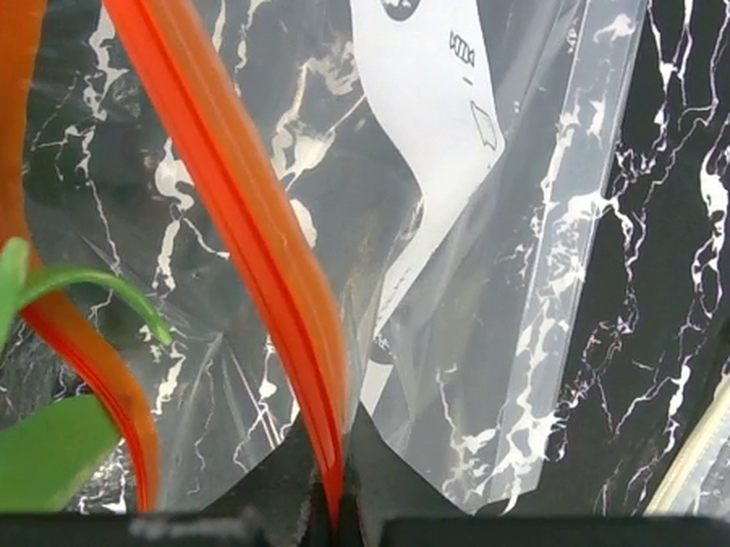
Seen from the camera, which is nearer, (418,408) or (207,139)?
(207,139)

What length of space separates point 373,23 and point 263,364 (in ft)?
0.46

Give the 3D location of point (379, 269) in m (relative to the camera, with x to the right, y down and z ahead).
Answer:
(0.006, -0.001, 0.269)

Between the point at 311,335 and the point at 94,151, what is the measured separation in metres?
0.16

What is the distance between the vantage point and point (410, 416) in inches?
11.39

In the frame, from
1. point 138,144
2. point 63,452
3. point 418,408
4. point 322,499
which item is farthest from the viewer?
point 418,408

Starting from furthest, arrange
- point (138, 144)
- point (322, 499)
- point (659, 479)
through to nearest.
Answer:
1. point (659, 479)
2. point (138, 144)
3. point (322, 499)

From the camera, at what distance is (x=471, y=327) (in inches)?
11.49

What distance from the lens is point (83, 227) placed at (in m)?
0.22

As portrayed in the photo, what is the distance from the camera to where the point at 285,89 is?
0.784ft

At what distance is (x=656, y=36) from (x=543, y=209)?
0.09 meters

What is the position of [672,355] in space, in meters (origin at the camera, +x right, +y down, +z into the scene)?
(0.166, 0.045, 0.344)

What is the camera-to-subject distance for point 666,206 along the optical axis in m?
0.32

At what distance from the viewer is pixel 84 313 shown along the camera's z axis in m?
0.23

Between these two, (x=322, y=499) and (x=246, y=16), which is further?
(x=246, y=16)

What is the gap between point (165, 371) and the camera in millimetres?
242

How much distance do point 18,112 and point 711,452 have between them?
14.65 inches

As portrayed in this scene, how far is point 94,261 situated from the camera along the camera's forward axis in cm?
22.5

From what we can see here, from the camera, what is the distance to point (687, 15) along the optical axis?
0.30m

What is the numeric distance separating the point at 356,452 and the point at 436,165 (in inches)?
7.23

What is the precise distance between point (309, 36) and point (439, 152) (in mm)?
69

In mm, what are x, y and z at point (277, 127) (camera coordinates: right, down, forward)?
(-33, -54, 241)

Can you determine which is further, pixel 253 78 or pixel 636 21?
pixel 636 21
